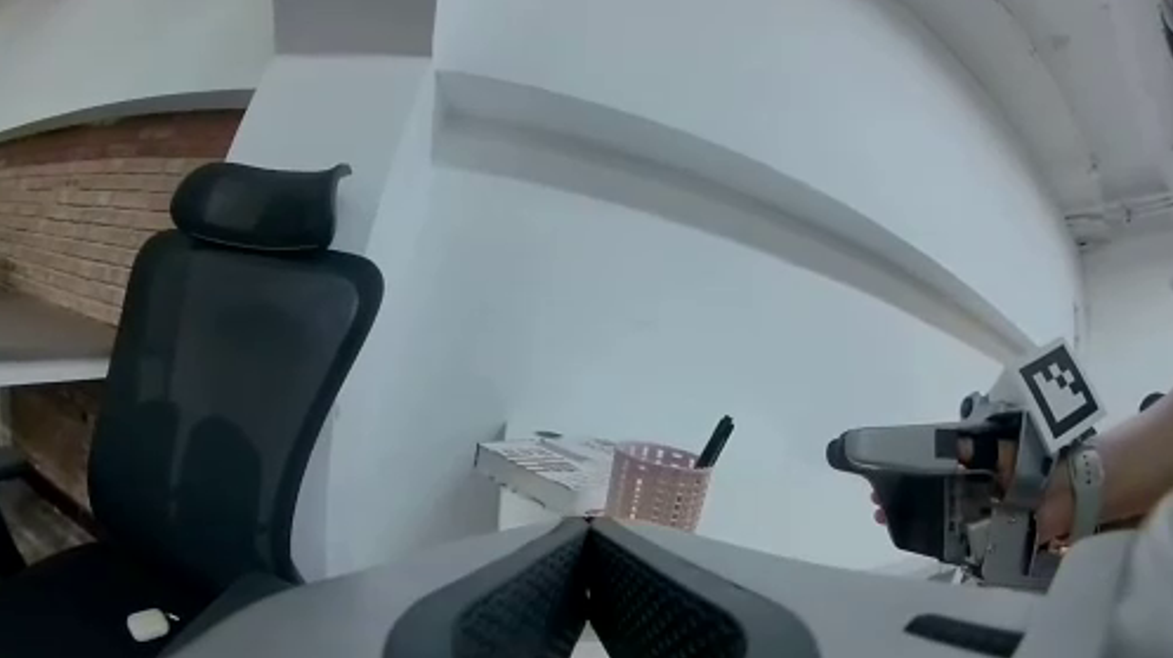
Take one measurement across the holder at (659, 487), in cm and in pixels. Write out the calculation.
True size ~ 7.5 cm
Edges: (612, 476), (705, 493)
Size in the image = sqrt((705 - 612)**2 + (493 - 476)**2) = 95 px
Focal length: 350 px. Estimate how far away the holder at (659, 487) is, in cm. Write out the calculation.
Distance = focal length * true size / size in the image = 350 * 7.5 / 95 = 27.6 cm
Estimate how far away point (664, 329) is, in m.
0.884
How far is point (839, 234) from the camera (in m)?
1.027
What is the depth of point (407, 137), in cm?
60.8
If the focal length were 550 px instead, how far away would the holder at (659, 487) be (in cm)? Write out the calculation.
Distance = focal length * true size / size in the image = 550 * 7.5 / 95 = 43.4 cm
